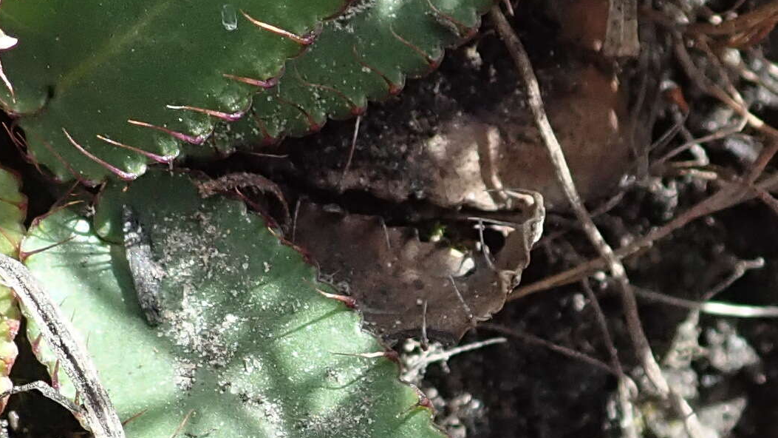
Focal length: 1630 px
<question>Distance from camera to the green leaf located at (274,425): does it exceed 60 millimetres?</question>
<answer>yes</answer>
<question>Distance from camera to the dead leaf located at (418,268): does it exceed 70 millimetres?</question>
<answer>yes</answer>
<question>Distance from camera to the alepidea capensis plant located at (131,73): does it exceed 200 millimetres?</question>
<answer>no</answer>
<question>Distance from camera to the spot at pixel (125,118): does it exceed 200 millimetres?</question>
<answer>no</answer>
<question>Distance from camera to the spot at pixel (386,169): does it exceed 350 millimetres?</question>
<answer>no</answer>
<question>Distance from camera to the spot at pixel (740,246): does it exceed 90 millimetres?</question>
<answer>yes</answer>
